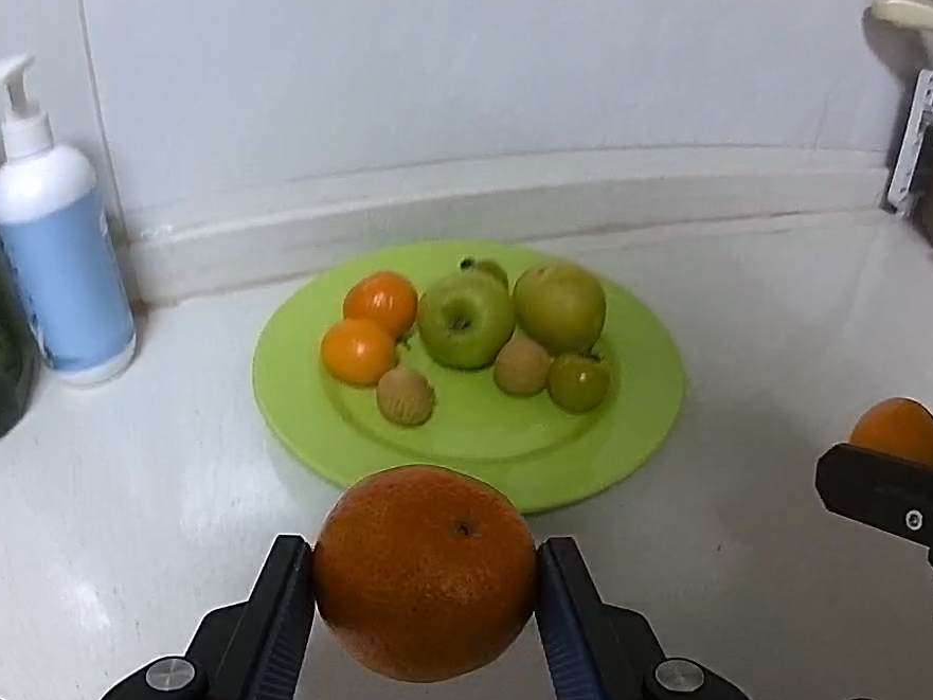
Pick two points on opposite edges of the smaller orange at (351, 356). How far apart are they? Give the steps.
Physical size ≈ 3.3 cm
Edges: (333, 375), (381, 327)
Apparent size = √((381 − 333)² + (375 − 327)²) = 68 px
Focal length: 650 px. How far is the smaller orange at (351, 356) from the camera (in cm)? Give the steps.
Depth = focal length × physical size ÷ apparent size = 650 × 3.3 ÷ 68 = 31.5 cm
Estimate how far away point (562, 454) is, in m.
0.28
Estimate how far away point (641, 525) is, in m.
0.27
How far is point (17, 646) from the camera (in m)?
0.21
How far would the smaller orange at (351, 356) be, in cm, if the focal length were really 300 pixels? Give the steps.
Depth = focal length × physical size ÷ apparent size = 300 × 3.3 ÷ 68 = 14.6 cm
